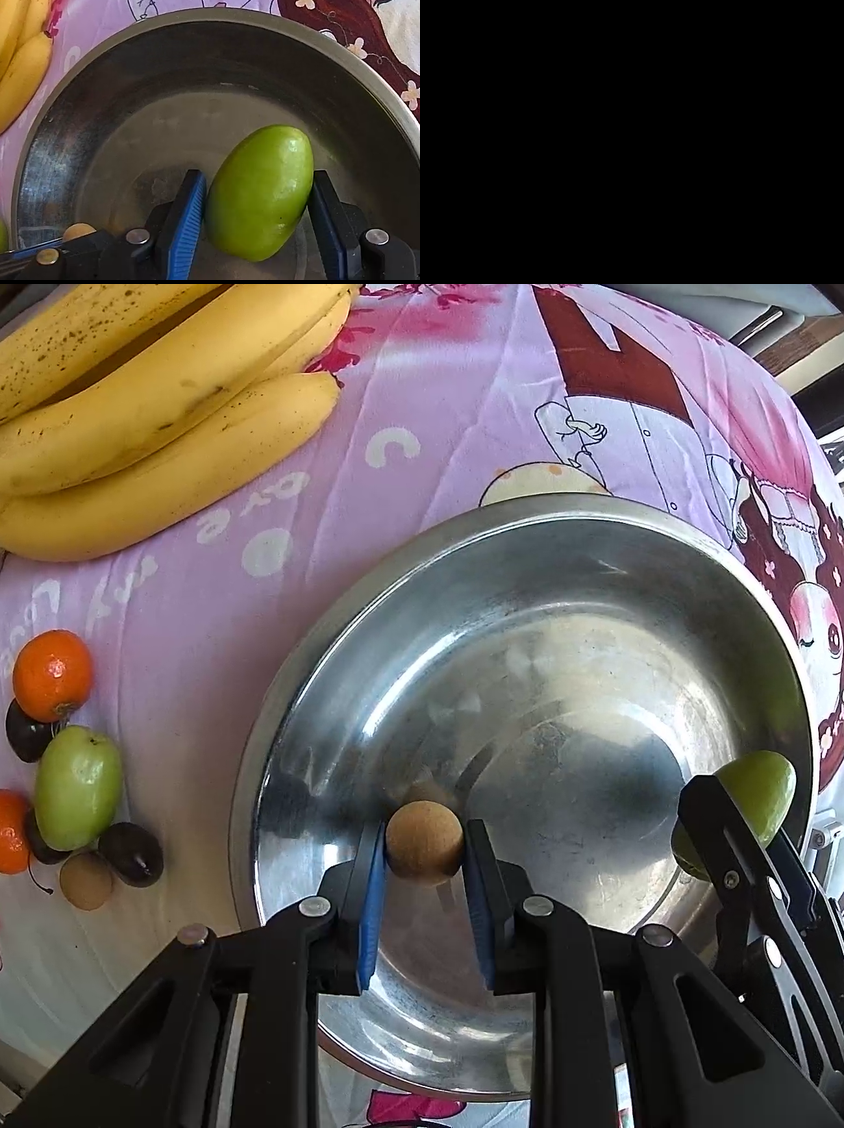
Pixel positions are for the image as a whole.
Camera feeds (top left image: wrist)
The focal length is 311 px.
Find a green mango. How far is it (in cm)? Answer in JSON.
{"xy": [260, 192], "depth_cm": 10.2}
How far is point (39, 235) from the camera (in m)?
0.15
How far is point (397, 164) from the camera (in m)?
0.12
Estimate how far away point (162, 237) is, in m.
0.08
